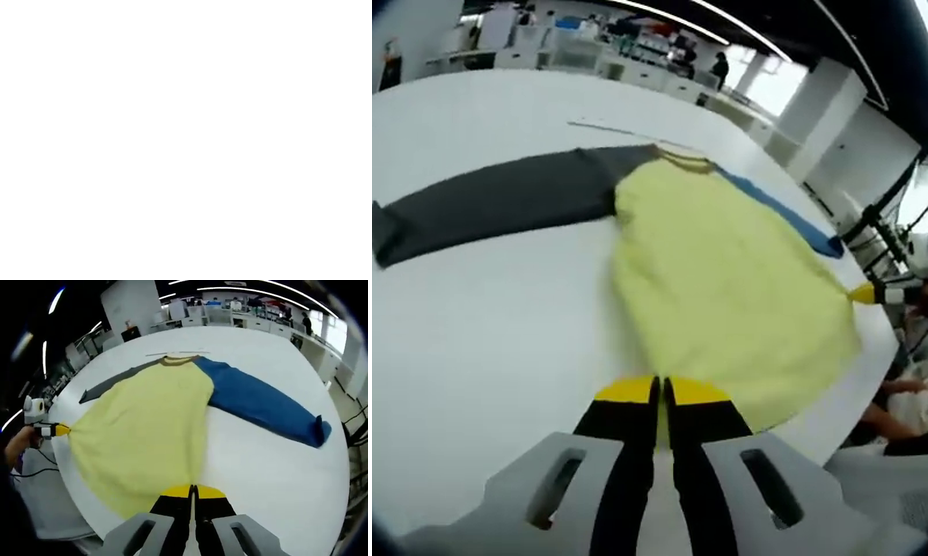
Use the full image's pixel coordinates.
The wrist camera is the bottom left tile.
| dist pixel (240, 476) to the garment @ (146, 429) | 17 cm |
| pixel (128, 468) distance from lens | 17 cm |
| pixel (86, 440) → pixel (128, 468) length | 17 cm |
